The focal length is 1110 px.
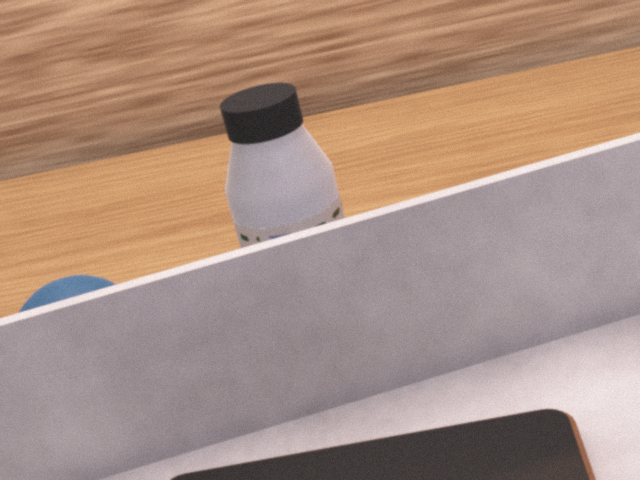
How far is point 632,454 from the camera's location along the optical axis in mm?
360

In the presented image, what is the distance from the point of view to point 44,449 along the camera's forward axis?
15.92 inches

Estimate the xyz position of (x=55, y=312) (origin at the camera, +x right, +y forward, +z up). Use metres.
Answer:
(-0.092, 0.384, -0.025)

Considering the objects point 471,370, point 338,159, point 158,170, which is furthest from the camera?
point 158,170

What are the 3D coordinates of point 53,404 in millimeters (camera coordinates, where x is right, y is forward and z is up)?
(-95, 398, -59)

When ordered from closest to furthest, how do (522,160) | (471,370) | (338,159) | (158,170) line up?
(471,370) < (522,160) < (338,159) < (158,170)

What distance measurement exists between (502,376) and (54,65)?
1.463 ft

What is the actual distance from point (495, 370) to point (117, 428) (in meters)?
0.143

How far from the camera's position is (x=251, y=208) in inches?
16.69

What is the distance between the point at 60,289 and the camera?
442 mm

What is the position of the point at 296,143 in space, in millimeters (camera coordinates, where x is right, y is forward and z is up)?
(-9, 422, 37)

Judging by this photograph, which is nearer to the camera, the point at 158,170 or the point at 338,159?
the point at 338,159

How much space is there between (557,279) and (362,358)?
0.079 m

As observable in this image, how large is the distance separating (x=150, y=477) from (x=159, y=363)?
44mm

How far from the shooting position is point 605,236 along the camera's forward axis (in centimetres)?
41.6

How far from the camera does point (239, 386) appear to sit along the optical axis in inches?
16.14

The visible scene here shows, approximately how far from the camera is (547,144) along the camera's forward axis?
60.8cm

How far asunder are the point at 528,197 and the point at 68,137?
1.466 feet

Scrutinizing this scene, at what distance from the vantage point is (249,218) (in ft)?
1.402

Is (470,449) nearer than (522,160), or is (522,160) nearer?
(470,449)

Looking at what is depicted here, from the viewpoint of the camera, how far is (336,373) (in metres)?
0.416

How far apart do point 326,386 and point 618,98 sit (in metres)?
0.316

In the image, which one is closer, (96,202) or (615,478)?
(615,478)
